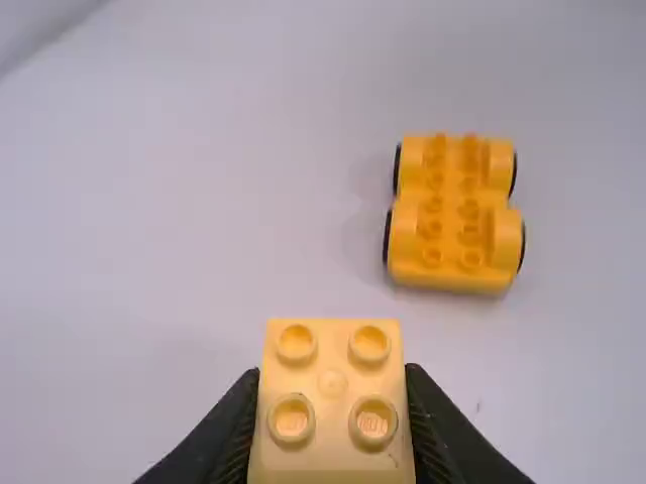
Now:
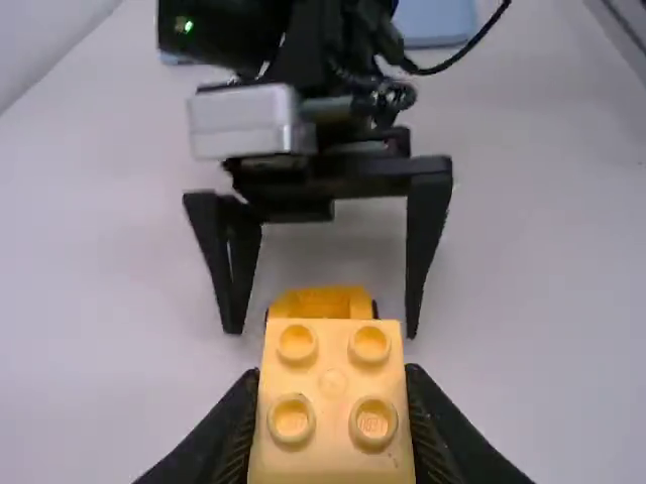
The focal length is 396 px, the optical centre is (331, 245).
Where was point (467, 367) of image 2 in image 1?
[600, 228]
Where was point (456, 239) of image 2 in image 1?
[592, 122]
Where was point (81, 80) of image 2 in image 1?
out of view
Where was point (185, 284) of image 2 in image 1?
[300, 124]
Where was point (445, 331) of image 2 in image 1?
[576, 195]
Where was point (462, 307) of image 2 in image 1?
[597, 178]
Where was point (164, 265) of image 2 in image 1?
[279, 107]
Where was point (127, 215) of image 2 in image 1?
[243, 64]
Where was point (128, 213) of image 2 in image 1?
[244, 63]
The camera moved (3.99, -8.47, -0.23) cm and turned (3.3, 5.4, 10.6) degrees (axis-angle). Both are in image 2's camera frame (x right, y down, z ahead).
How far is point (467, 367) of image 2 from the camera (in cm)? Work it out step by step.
Same point in image 1: (600, 228)
Lens distortion: small
With the camera's turn undone = (600, 228) rotated by (-3.3, -5.4, -10.6) degrees = (543, 208)
Disparity in y = 208 - 367 = -159 px
Pixels from centre = 208 - 245 = -37 px
Depth = (focal length · move down - pixels from centre · move ahead) / disparity = (396 · (-8.47) - (-37) · (-0.23)) / (-159) = (-3354.12 - 8.51) / (-159) = -3362.63 / (-159) = 21.1 cm
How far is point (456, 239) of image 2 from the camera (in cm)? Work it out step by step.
Same point in image 1: (592, 122)
Lens distortion: small
With the camera's turn undone = (592, 122) rotated by (-3.3, -5.4, -10.6) degrees = (515, 113)
Disparity in y = 113 - 239 = -126 px
Pixels from centre = 113 - 245 = -132 px
Depth = (focal length · move down - pixels from centre · move ahead) / disparity = (396 · (-8.47) - (-132) · (-0.23)) / (-126) = (-3354.12 - 30.36) / (-126) = -3384.48 / (-126) = 26.9 cm
